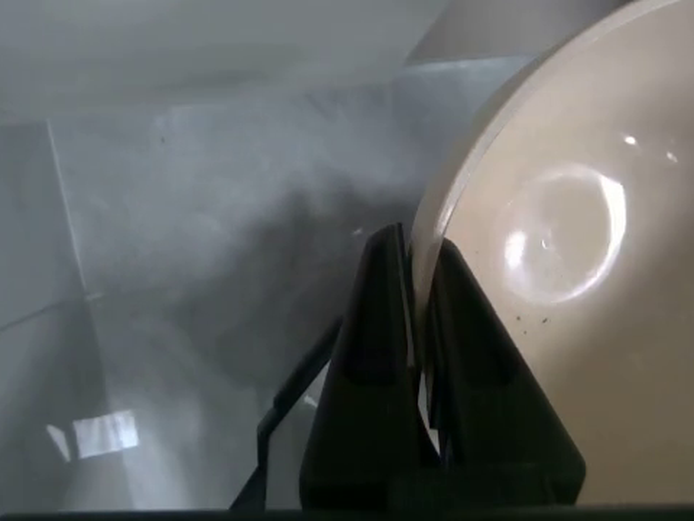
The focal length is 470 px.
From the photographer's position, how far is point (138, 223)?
66.5 centimetres

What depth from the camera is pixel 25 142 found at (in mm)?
588

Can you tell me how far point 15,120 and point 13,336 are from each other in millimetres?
234

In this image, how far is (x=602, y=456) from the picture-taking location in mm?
151

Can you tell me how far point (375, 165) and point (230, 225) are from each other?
8.80 inches

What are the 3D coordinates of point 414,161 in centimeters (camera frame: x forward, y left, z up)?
(69.2, -10.0, 14.6)

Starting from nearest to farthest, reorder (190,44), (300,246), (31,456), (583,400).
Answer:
(583,400)
(190,44)
(31,456)
(300,246)

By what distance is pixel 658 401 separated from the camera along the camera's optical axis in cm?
15.8

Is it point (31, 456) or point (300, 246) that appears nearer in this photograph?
point (31, 456)

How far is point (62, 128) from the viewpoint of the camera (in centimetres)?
63.9

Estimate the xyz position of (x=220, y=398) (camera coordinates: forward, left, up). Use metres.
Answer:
(0.718, 0.190, -0.208)

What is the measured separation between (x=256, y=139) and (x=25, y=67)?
1.039 feet

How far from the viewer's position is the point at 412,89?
67.8 cm

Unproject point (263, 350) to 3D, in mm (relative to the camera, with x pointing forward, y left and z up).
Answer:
(711, 123, -135)

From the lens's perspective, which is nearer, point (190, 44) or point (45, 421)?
point (190, 44)

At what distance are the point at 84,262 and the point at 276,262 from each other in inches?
10.25

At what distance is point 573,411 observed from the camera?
0.16 m

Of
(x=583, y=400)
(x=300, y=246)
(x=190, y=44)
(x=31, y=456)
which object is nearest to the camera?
(x=583, y=400)

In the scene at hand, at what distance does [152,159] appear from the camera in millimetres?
654

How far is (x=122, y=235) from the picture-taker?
0.67 m

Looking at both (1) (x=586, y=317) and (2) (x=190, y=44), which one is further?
(2) (x=190, y=44)

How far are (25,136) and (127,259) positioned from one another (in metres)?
0.19

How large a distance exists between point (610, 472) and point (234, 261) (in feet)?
1.96
